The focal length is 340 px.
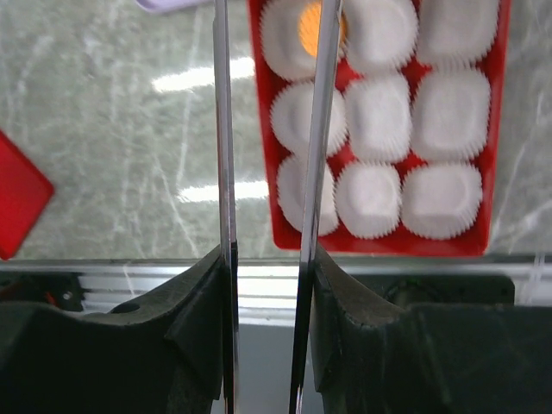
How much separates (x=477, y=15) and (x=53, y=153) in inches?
21.20

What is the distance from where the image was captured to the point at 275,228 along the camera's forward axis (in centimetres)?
35.3

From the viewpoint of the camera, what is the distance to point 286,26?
33.0cm

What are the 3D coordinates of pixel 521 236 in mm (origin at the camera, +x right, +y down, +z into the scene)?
(242, 32, 339)

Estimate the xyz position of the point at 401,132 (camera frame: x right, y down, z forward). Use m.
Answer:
(0.116, -0.071, 0.330)

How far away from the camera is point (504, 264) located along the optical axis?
1.153ft

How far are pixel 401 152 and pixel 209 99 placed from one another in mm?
220

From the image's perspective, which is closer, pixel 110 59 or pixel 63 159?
pixel 110 59

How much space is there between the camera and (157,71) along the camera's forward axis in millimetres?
396

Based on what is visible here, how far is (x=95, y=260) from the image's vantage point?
525 mm

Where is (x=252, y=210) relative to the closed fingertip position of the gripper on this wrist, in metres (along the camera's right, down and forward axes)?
(-0.031, -0.012, 0.268)

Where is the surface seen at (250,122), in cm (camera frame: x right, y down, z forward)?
(-3.6, -9.4, 38.3)

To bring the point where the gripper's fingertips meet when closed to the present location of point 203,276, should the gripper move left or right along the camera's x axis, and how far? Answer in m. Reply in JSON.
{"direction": "left", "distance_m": 0.018}

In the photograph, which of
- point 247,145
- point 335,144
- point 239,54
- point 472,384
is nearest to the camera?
point 472,384

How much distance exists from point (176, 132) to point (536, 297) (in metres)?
0.44

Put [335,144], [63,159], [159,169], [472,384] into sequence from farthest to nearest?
1. [63,159]
2. [159,169]
3. [335,144]
4. [472,384]

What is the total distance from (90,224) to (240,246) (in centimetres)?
24.1

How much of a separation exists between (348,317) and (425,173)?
0.30m

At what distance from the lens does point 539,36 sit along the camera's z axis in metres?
0.29

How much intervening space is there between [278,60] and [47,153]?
37.2 centimetres

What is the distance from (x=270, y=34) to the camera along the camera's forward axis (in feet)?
1.06

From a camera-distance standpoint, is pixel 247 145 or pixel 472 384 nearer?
pixel 472 384

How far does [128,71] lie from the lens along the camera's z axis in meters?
0.41

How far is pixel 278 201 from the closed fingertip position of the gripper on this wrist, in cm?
21.7

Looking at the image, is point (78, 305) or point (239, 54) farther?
point (78, 305)

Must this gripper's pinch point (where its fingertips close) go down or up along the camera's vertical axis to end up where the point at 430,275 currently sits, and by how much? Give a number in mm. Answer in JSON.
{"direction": "down", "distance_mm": 60}

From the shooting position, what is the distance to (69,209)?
19.91 inches
